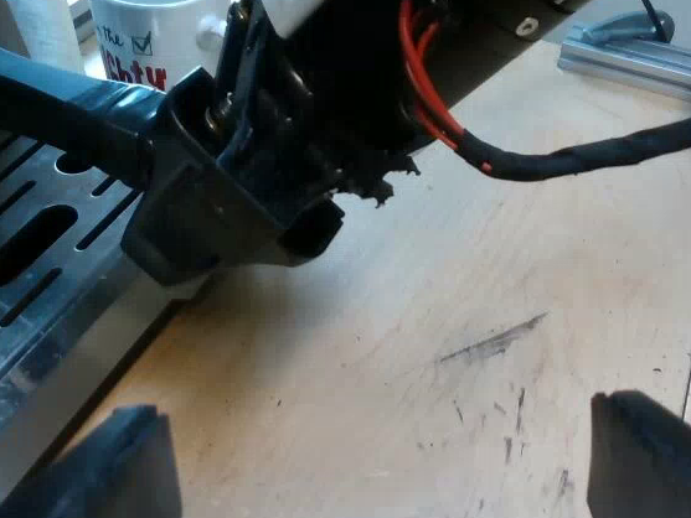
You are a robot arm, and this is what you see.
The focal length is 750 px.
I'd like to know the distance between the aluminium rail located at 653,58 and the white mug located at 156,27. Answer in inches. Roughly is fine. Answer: About 14 in
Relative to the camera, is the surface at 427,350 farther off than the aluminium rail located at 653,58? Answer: No
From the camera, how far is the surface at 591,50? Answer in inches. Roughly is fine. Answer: About 22 in
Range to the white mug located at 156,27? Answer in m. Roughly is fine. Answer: About 0.43 m
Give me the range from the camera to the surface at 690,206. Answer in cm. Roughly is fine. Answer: About 47 cm
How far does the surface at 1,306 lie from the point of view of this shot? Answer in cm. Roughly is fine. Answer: About 32 cm
